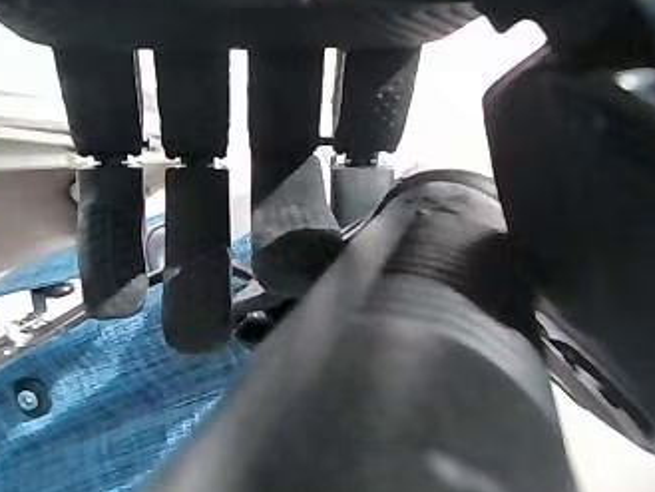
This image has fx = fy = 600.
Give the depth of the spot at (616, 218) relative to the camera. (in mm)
That's 64 mm.

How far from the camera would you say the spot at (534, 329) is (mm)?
Maybe 76 mm.

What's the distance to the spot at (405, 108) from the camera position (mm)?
It's 133 mm away.

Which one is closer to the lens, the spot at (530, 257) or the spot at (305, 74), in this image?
The spot at (530, 257), it seems.

